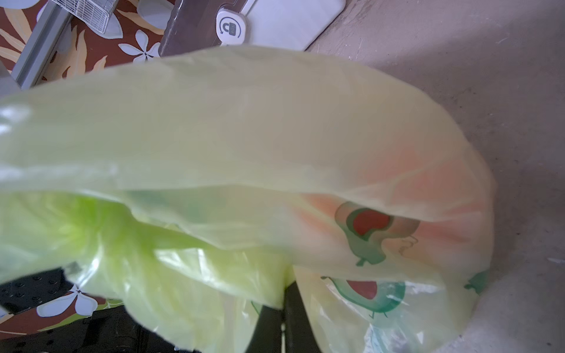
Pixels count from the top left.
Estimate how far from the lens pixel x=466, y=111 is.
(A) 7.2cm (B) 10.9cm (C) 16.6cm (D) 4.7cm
C
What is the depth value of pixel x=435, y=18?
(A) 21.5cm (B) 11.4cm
A
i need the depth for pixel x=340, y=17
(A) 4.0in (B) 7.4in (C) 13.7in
C
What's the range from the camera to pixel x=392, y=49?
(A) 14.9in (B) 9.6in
B
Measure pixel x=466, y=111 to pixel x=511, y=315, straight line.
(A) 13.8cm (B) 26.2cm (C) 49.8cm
A
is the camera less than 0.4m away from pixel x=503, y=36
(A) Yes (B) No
A
